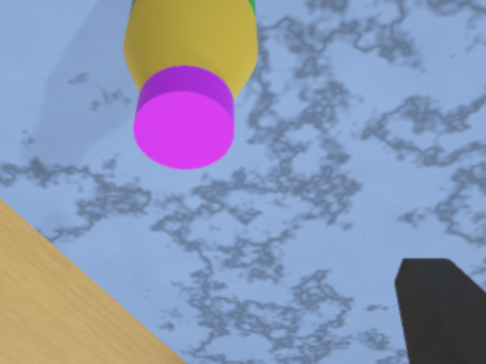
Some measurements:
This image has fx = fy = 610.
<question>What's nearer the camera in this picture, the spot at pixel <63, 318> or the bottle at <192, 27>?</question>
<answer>the bottle at <192, 27></answer>
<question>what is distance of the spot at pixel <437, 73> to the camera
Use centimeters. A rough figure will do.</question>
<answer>34 cm</answer>
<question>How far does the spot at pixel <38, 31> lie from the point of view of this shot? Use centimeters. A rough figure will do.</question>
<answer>31 cm</answer>
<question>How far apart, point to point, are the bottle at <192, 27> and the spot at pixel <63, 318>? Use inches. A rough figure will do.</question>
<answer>84 in</answer>
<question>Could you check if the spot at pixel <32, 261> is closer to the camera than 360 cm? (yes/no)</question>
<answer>yes</answer>
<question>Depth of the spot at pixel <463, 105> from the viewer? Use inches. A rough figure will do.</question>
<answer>14 in</answer>
